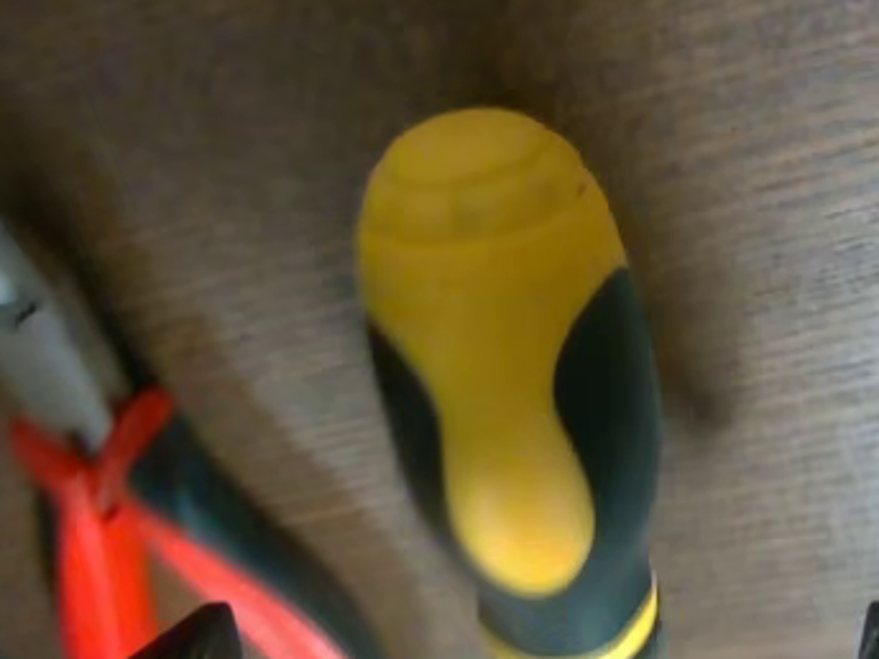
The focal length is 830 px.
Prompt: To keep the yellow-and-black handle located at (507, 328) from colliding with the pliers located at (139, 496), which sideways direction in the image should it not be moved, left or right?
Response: Left

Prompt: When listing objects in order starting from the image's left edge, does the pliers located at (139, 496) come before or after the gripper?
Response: Before

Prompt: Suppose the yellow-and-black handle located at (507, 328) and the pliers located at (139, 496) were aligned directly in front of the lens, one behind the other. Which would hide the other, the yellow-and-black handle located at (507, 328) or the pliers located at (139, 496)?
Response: The yellow-and-black handle

